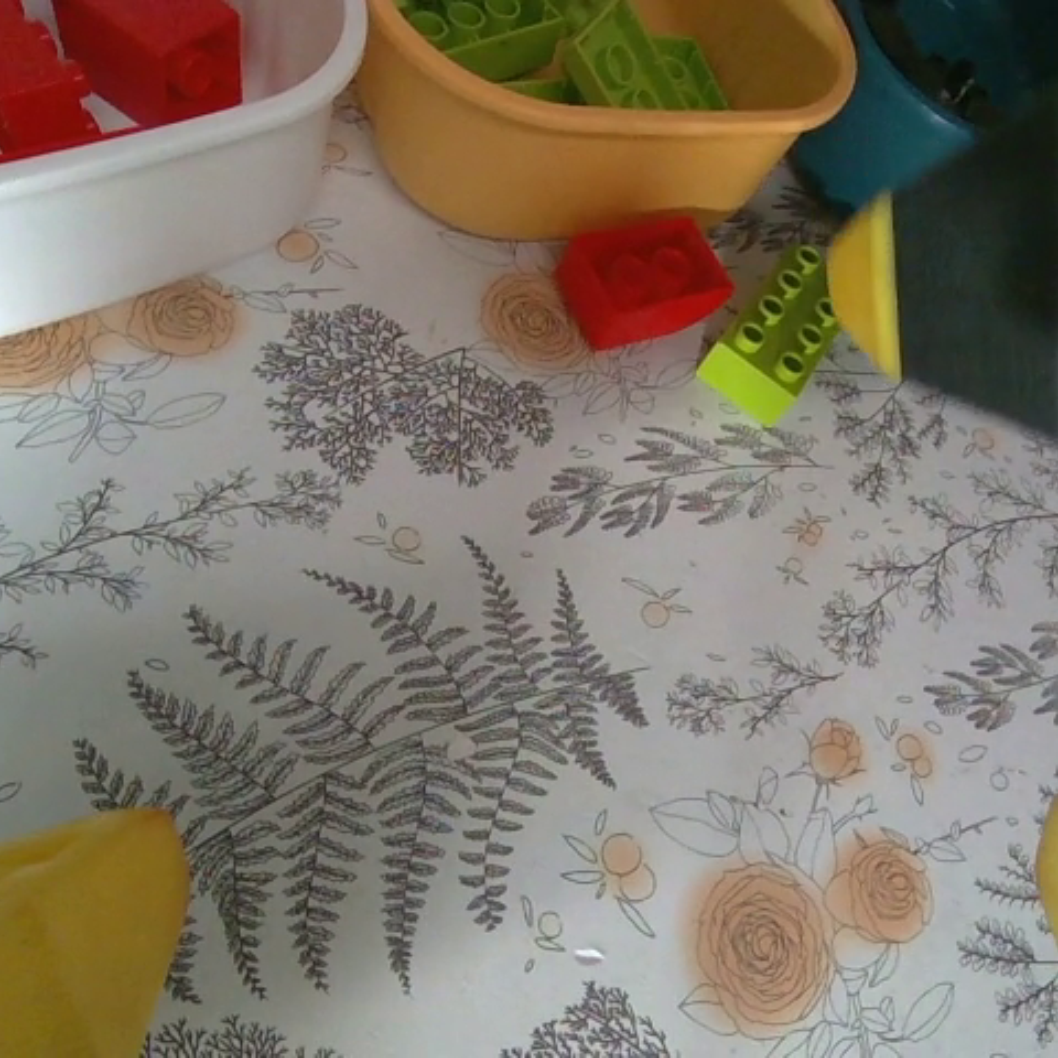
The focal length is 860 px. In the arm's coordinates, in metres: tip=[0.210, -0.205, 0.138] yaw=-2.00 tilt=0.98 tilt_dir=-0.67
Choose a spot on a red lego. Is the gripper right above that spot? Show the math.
Red lego: at (638, 285)
Where the gripper would land: (430, 918)
Gap right in the image ≈ 0.046 m
Gap up in the image ≈ 0.183 m
Image right, in the arm's axes = (cos(yaw), sin(yaw)) = (cos(-2.00), sin(-2.00)) = (-0.416, -0.909)
Image up, in the arm's axes = (-sin(yaw), cos(yaw)) = (0.909, -0.416)
Move = gap right × image right + gap up × image up = 0.046 × (-0.416, -0.909) + 0.183 × (0.909, -0.416) = (0.147, -0.118) m
Target = tip + move = (0.210, -0.205) + (0.147, -0.118) = (0.357, -0.323) m
Length of the move = √(0.147² + (-0.118)²) = 0.189 m
Lined up (within 0.02 m)? 0.189 ≥ 0.02, so no
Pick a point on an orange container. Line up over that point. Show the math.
Orange container: at (505, 164)
Where the gripper would land: (430, 918)
Gap right in the image ≈ -0.002 m
Gap up in the image ≈ 0.197 m
Image right, in the arm's axes = (cos(yaw), sin(yaw)) = (cos(-2.00), sin(-2.00)) = (-0.416, -0.909)
Image up, in the arm's axes = (-sin(yaw), cos(yaw)) = (0.909, -0.416)
Move = gap right × image right + gap up × image up = -0.002 × (-0.416, -0.909) + 0.197 × (0.909, -0.416) = (0.180, -0.080) m
Target = tip + move = (0.210, -0.205) + (0.180, -0.080) = (0.390, -0.285) m
Length of the move = √(0.180² + (-0.080)²) = 0.197 m
Lined up before the move (within 0.02 m)? 0.197 ≥ 0.02, so no
